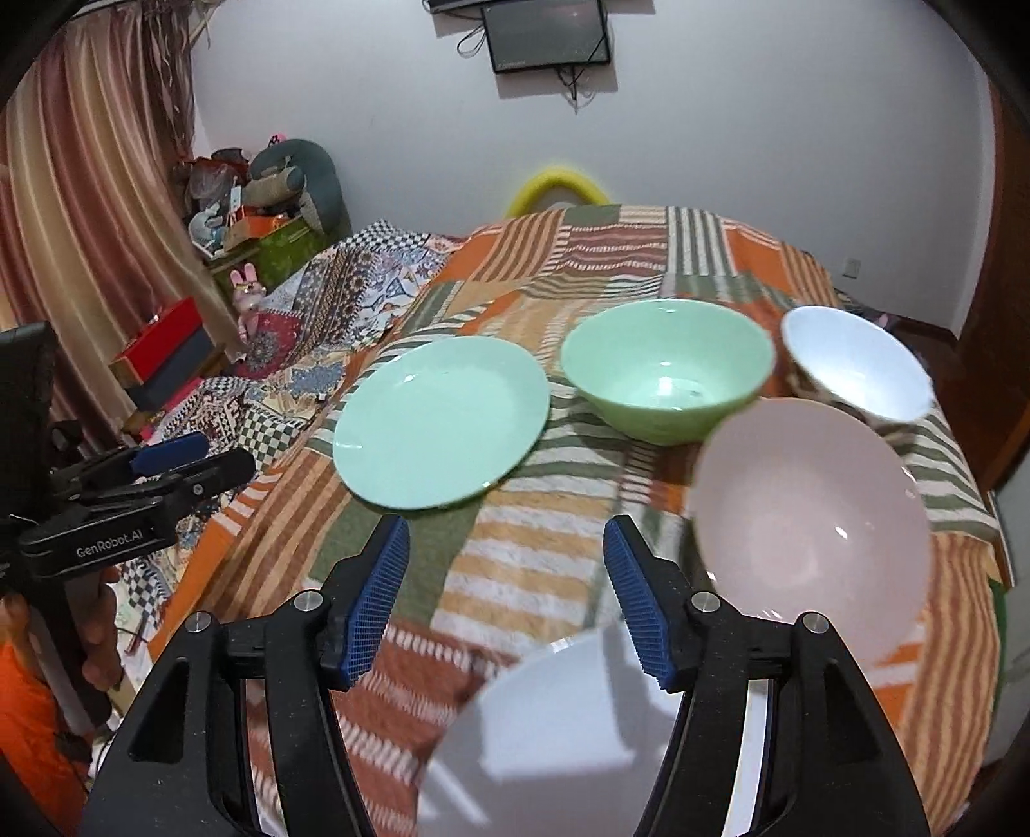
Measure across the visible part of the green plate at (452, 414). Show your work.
Physical size ≈ 17.9 cm
Opposite edges: (340, 474), (543, 372)
Size in pixels = √((543 − 340)² + (474 − 372)²) = 227 px
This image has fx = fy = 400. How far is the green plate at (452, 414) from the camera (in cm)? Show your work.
Distance from the camera = focal length × physical size ÷ size in pixels = 400 × 17.9 ÷ 227 = 31.5 cm
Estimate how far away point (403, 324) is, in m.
0.594
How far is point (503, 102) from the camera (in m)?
1.046
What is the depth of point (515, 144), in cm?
116.0
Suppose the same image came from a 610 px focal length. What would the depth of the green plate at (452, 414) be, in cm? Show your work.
Distance from the camera = focal length × physical size ÷ size in pixels = 610 × 17.9 ÷ 227 = 48.1 cm
